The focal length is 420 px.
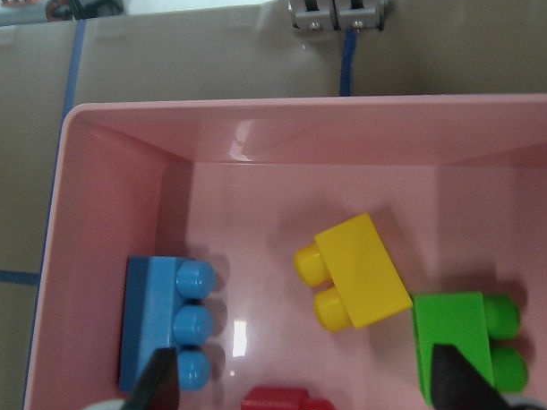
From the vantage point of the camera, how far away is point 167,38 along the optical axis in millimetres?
357

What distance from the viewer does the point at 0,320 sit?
1.186 feet

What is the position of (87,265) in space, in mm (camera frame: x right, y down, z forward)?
(-118, 38, 263)

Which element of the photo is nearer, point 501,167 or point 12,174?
point 501,167

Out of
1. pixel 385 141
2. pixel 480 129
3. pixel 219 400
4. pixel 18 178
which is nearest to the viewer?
pixel 480 129

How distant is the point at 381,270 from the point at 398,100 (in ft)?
0.35

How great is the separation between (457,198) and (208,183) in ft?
0.59

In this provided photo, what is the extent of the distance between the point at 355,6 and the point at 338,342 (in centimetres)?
23.3

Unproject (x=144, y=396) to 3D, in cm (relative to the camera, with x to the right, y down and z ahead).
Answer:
(-3.5, 5.2, 11.3)

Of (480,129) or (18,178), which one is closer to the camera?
(480,129)

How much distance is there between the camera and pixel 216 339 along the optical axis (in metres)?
0.31

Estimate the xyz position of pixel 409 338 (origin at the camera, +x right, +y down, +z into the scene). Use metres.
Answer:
(0.090, 0.089, 0.276)

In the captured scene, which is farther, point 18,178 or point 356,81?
point 18,178

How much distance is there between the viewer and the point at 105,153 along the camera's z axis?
0.28 metres

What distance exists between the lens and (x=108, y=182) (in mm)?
280

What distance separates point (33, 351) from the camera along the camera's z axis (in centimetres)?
23.0

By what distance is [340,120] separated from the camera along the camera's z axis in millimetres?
224

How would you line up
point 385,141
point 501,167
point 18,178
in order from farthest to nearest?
point 18,178
point 501,167
point 385,141

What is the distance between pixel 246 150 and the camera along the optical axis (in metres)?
0.29

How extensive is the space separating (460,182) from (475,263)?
55 millimetres

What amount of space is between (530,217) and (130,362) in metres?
0.28

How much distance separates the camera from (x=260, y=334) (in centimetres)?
30.1

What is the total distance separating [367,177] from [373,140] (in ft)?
0.17
